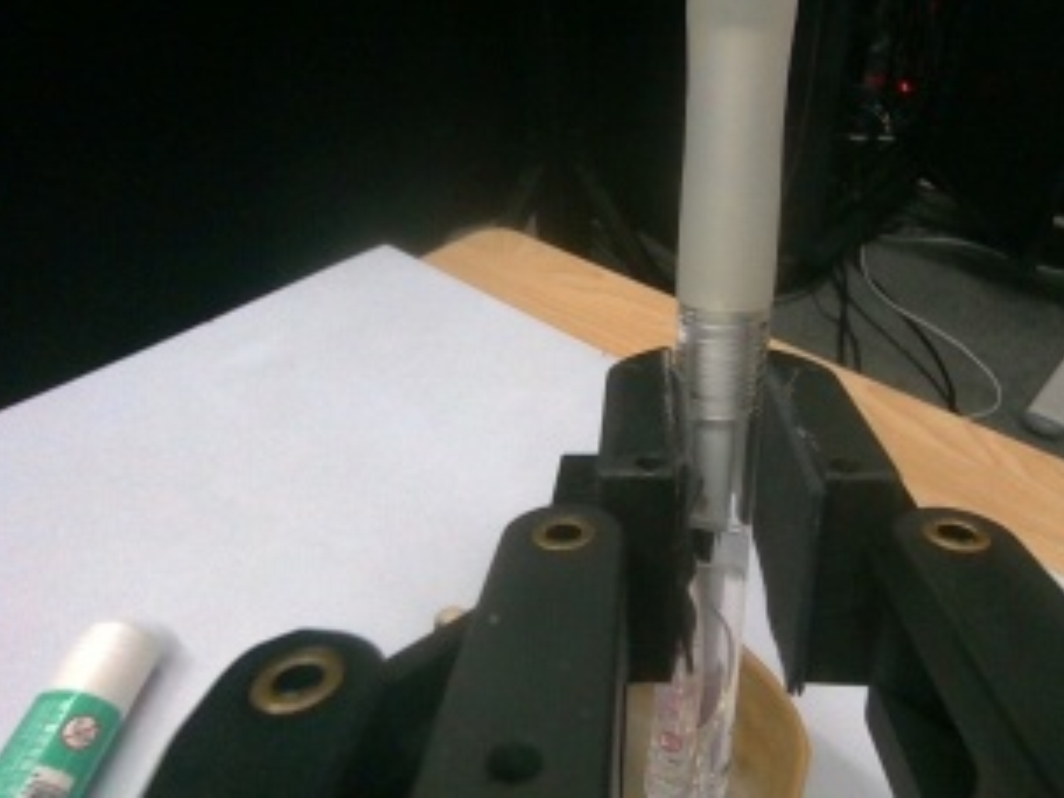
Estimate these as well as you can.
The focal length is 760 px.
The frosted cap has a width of 2.4 centimetres.
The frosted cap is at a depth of 24.4 centimetres.
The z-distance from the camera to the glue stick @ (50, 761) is 21.8 centimetres.
